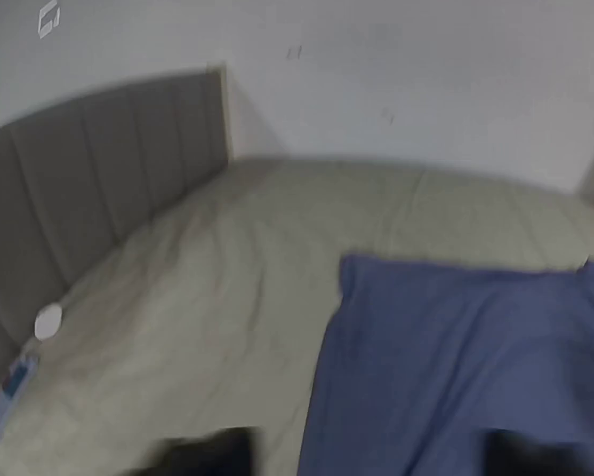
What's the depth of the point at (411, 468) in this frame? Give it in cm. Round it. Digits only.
20
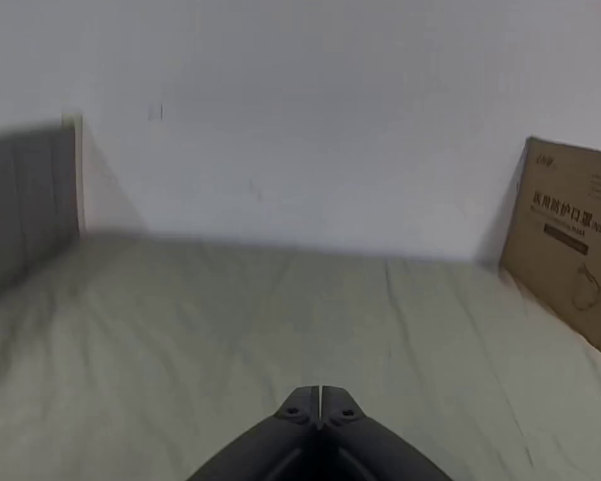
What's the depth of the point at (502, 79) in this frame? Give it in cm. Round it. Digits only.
101
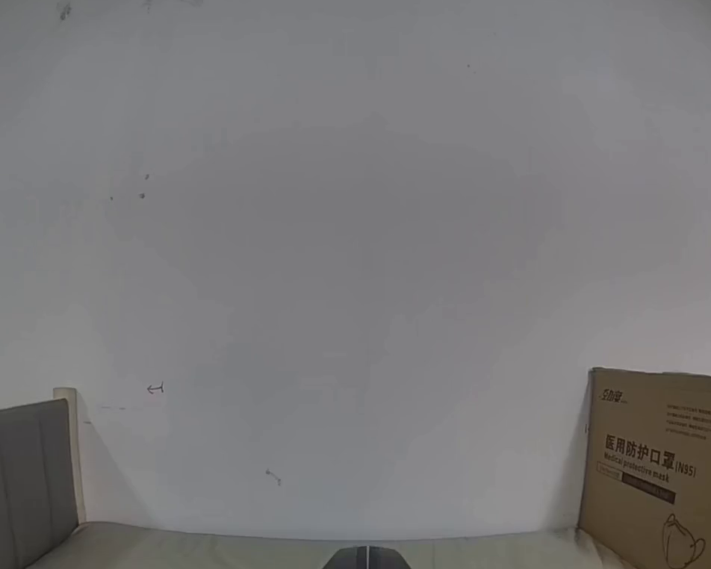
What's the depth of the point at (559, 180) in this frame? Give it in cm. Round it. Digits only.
122
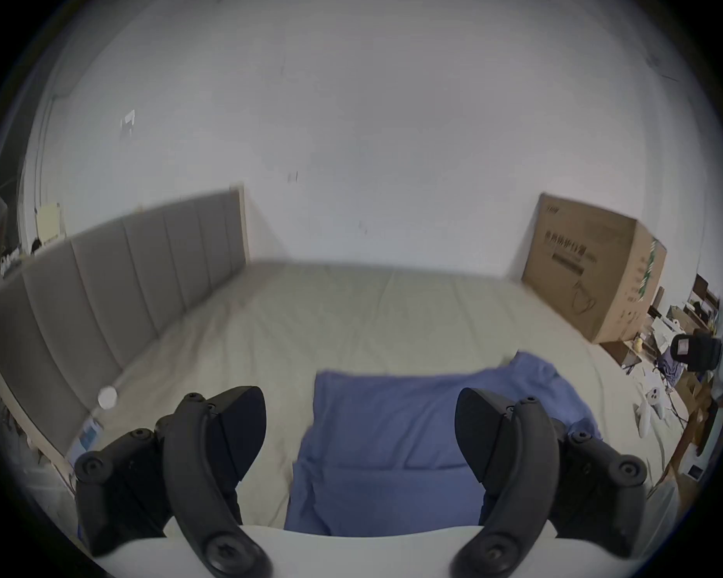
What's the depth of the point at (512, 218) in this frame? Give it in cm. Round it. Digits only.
92
